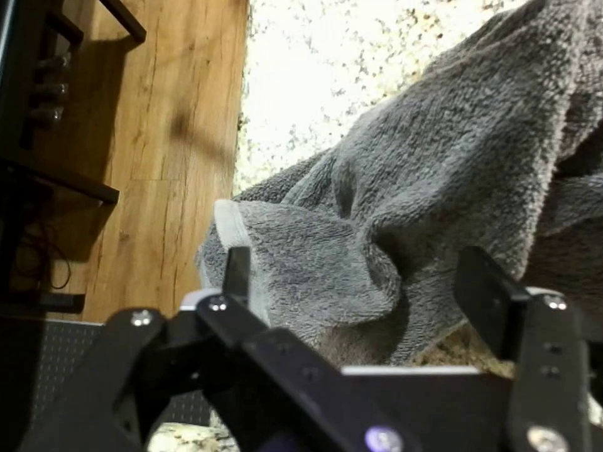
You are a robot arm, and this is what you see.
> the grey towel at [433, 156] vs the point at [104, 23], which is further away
the point at [104, 23]
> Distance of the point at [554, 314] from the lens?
approx. 12.0cm
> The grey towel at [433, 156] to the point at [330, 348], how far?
approx. 13.0cm
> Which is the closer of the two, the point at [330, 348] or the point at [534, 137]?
the point at [534, 137]
